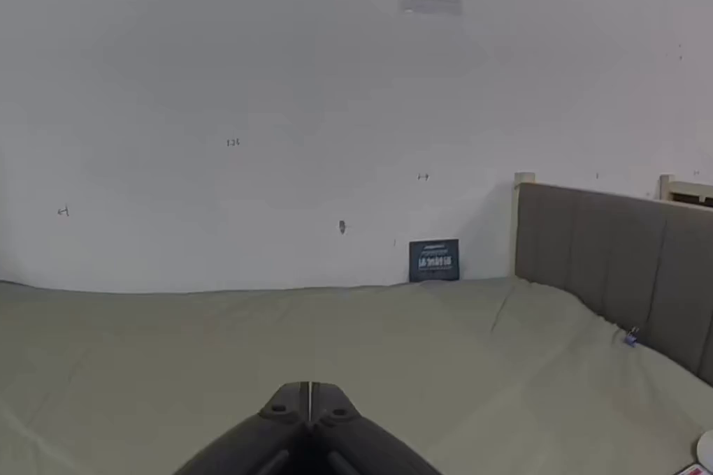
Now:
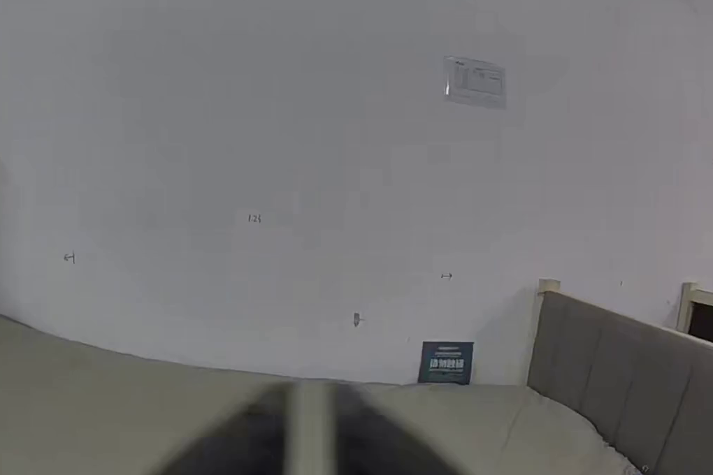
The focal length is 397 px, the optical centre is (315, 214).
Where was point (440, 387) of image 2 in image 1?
[430, 284]
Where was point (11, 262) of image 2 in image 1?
[8, 228]
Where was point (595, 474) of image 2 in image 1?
[585, 344]
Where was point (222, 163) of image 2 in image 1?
[196, 95]
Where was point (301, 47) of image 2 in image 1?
out of view
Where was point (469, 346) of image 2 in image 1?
[454, 243]
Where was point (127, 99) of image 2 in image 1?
[98, 51]
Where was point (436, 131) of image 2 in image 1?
[397, 41]
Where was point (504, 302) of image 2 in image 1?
[482, 198]
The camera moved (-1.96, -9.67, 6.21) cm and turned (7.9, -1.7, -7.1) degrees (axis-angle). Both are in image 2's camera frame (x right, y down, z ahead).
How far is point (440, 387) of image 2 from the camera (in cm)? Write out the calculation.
Same point in image 1: (430, 284)
Lens distortion: too large to triangulate
Depth ≈ 110.1 cm
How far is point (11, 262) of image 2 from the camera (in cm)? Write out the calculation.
Same point in image 1: (8, 228)
Lens distortion: too large to triangulate
Depth ≈ 118.0 cm
